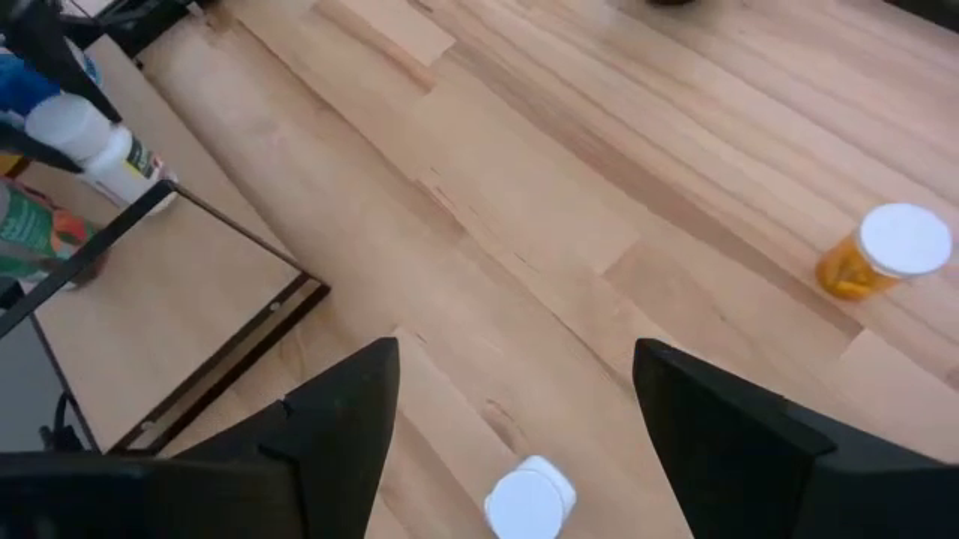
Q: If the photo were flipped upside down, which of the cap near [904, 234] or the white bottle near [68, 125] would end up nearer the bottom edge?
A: the white bottle
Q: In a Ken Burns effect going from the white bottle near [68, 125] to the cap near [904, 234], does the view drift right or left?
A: right
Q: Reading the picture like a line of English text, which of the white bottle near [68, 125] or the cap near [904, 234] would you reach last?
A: the cap
